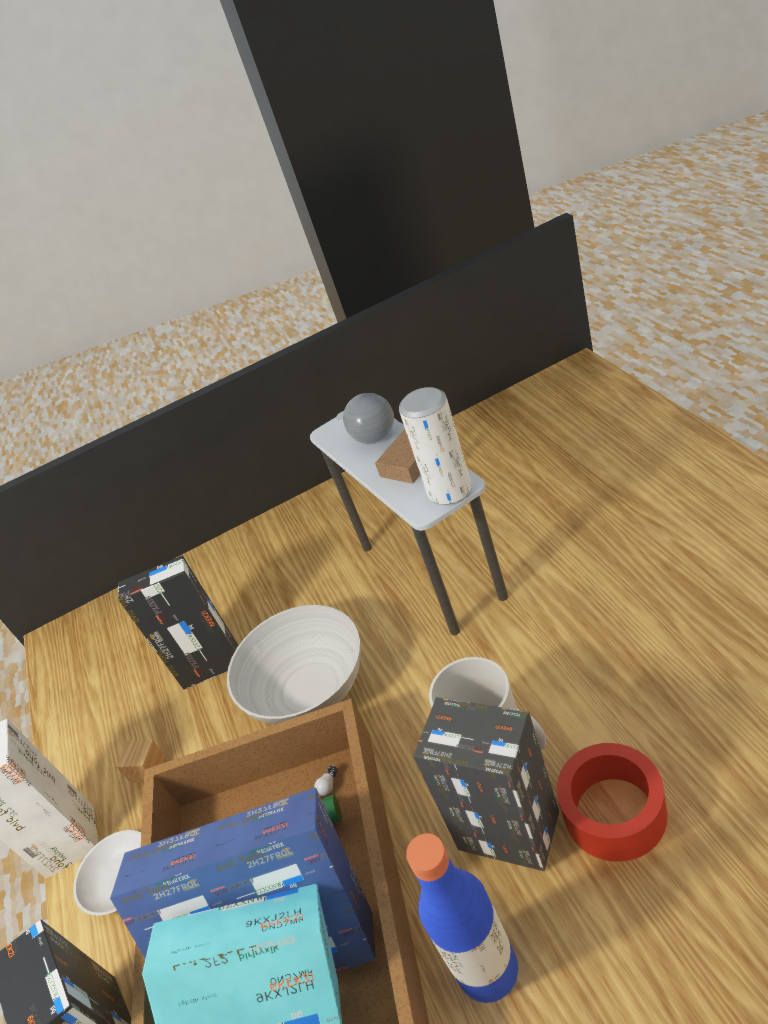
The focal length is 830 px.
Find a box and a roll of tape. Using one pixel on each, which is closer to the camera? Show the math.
Box: at (245, 964), depth ≈ 69.9 cm
Roll of tape: at (608, 768), depth ≈ 87.7 cm
Compare the depths: 69.9 < 87.7
Closer to the camera: box
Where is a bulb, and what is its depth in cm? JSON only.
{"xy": [326, 781], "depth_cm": 96.5}
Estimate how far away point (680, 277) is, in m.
2.860
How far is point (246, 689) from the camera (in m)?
1.089
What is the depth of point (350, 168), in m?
1.585
